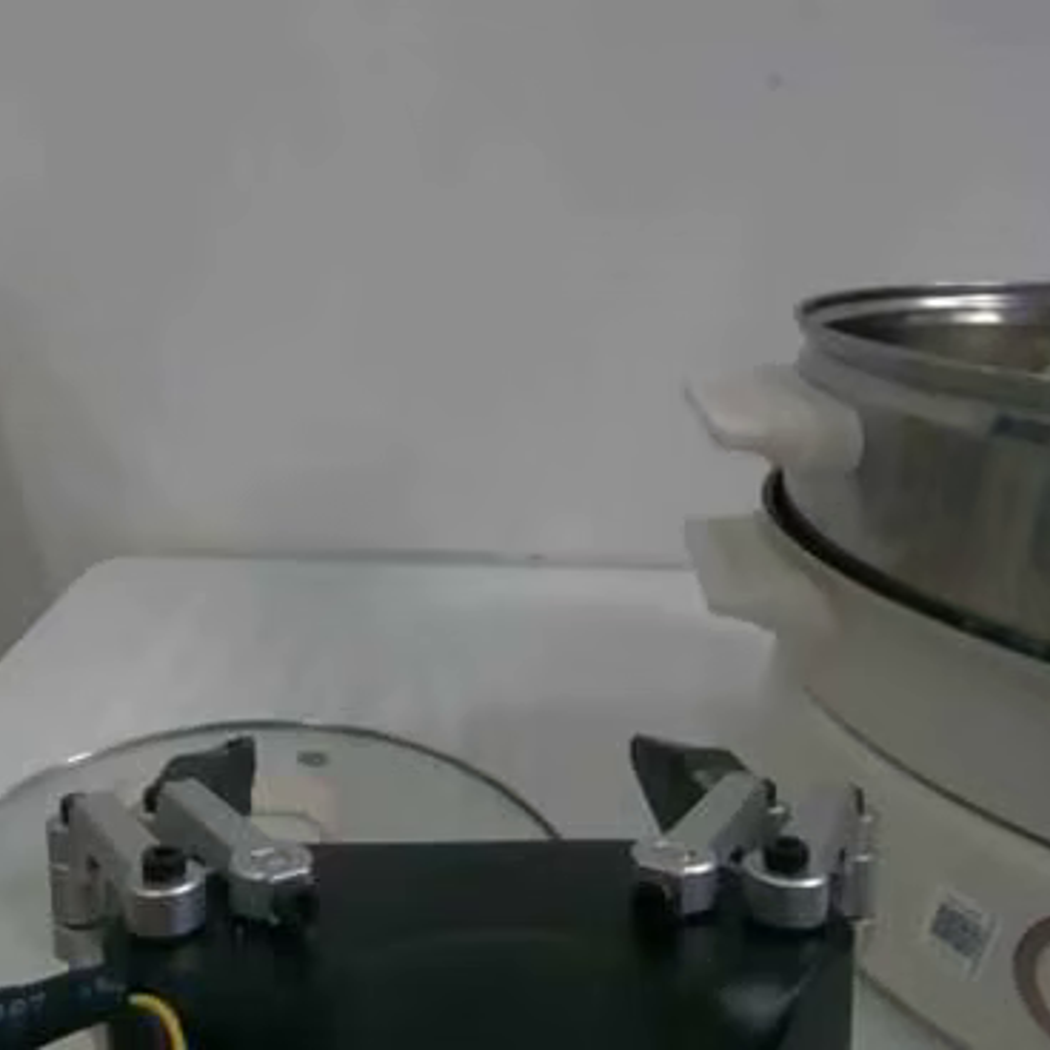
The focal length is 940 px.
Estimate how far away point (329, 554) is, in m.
0.71
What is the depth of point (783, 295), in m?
0.61
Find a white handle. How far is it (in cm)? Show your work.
Location: (771, 418)
Opposite edges: (700, 418), (857, 418)
Apparent size = 857 - 700 = 157 px
True size ~ 4.7 cm
Distance from the camera = focal length * true size / apparent size = 940 * 4.7 / 157 = 28.1 cm
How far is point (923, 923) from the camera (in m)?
0.29
